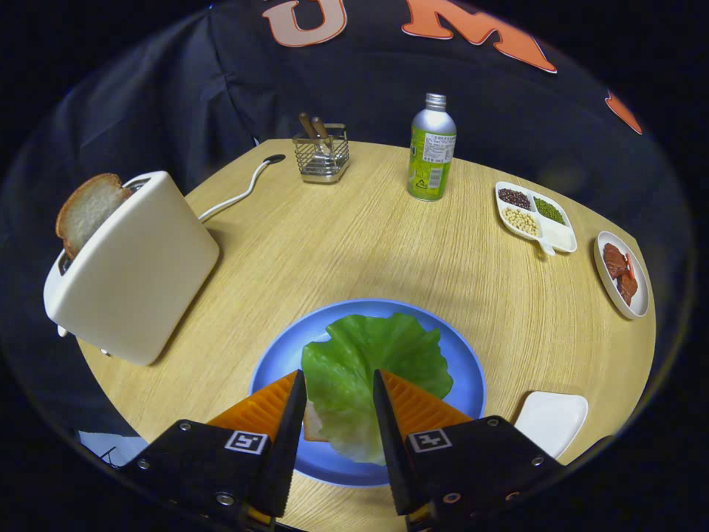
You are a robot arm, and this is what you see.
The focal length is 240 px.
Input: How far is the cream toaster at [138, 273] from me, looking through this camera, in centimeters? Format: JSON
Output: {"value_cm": 17.3}
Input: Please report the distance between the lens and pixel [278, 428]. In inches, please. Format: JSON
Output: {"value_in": 2.8}
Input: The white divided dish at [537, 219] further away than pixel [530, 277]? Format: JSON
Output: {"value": true}
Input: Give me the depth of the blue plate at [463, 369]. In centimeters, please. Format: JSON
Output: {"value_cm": 18.3}
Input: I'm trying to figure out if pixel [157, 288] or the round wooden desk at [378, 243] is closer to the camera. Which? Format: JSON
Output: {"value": "pixel [157, 288]"}
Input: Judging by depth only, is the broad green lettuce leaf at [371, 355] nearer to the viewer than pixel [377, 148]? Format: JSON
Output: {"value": true}
